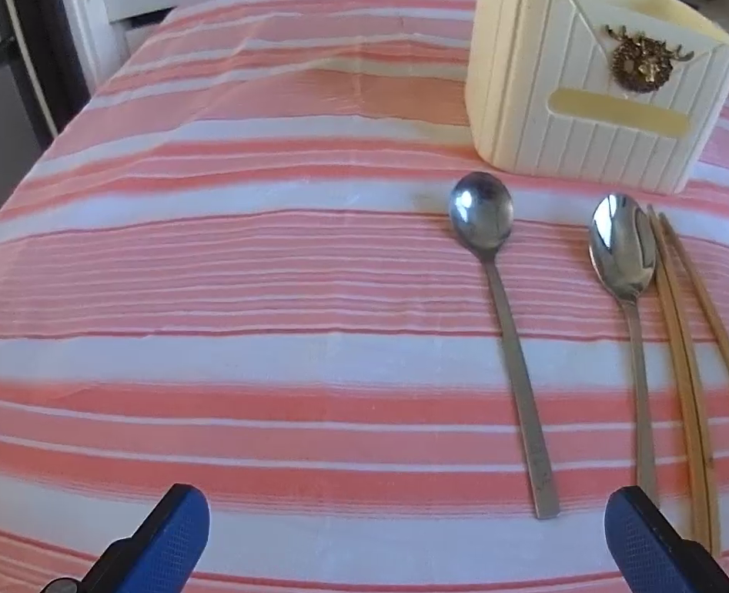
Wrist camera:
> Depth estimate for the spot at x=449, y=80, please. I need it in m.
0.373
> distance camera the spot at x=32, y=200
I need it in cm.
30.2
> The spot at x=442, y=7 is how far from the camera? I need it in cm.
51.5
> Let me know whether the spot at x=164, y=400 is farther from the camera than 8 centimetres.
yes
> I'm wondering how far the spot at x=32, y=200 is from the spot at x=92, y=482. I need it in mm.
252
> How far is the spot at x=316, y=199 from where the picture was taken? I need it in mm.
269
